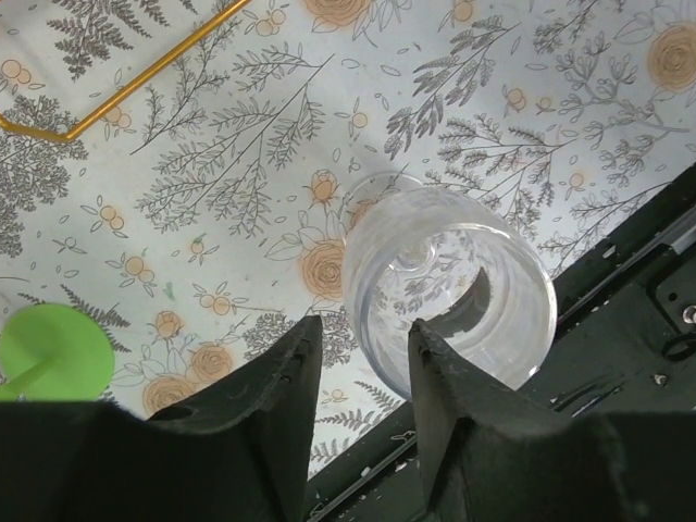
Which one's further back, point (340, 426) or point (608, 85)?
Answer:
Point (340, 426).
What's the camera depth reading for point (169, 186)?
Answer:
~29.9 centimeters.
Say whether point (282, 184) is located less than 20 centimeters from the camera that shot this.
Answer:
No.
Tell me the distance between the camera and point (163, 101).
Answer:
~28.8 centimeters.
Could you estimate how far point (123, 309) is from the camera?
Answer:
~31.6 centimeters.
Work out how far point (139, 182) is from the camera's viewpoint.
Answer:
~29.8 centimeters.
Checking: how far is point (608, 85) from point (340, 426)?
Answer:
~29.3 centimeters.
